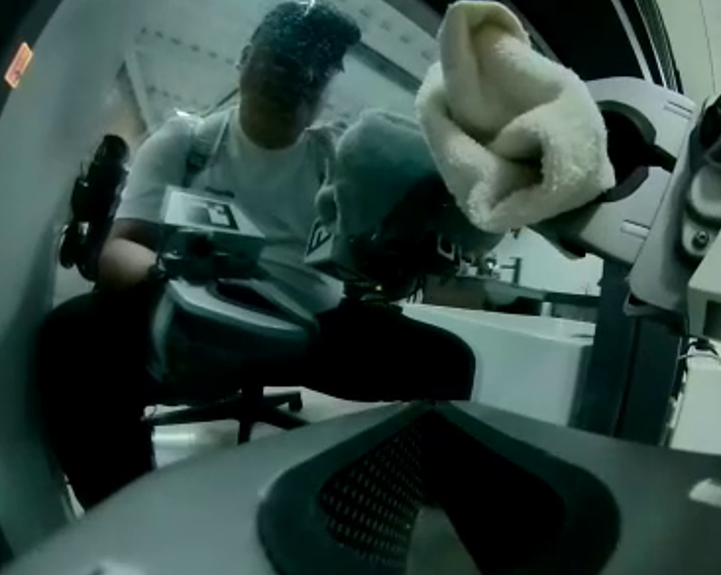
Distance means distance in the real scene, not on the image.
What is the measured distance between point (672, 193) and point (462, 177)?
85mm

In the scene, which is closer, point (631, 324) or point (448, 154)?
point (448, 154)

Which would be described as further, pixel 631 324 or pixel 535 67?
pixel 631 324

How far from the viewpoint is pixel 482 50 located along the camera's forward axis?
0.075 metres

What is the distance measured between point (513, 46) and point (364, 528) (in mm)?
160

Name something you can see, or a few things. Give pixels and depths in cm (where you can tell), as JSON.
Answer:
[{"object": "glass", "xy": [97, 57]}, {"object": "cloth", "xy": [515, 142], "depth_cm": 8.0}]

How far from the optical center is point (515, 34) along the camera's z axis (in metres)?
0.069

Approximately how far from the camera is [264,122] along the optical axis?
0.422 m

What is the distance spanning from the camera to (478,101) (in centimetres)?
8.5

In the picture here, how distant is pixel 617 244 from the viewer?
3.40 inches

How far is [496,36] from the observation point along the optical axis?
0.071m

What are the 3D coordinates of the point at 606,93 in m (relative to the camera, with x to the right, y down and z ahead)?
(0.114, -0.095, 0.094)

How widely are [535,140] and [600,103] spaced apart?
7.7cm

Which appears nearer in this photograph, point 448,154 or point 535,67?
point 535,67

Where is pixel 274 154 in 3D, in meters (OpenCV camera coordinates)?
(-0.146, -0.211, 0.461)

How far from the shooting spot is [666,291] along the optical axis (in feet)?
0.229

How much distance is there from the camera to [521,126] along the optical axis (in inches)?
2.97

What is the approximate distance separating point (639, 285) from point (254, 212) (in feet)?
1.596
